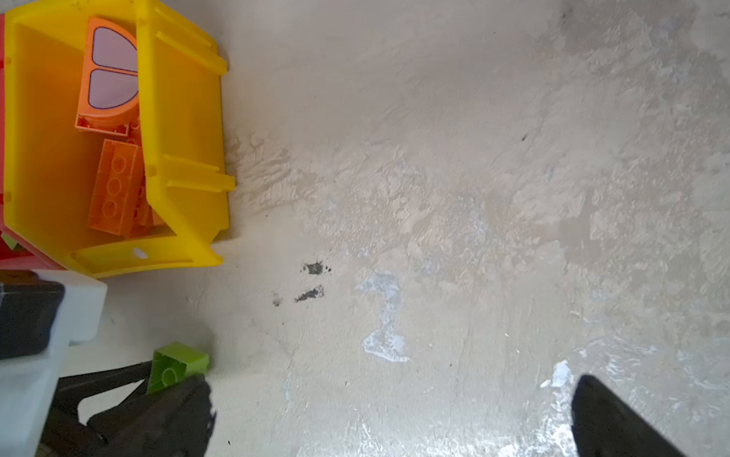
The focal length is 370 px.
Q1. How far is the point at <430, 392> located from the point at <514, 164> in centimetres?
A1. About 15.3 centimeters.

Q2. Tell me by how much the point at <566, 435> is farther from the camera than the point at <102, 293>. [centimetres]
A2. About 3.1 centimeters.

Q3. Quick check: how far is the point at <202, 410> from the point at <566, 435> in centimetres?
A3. About 22.3 centimeters.

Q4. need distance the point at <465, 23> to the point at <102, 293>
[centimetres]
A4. About 26.4 centimeters.

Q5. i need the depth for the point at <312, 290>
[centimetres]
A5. About 28.0 centimeters.

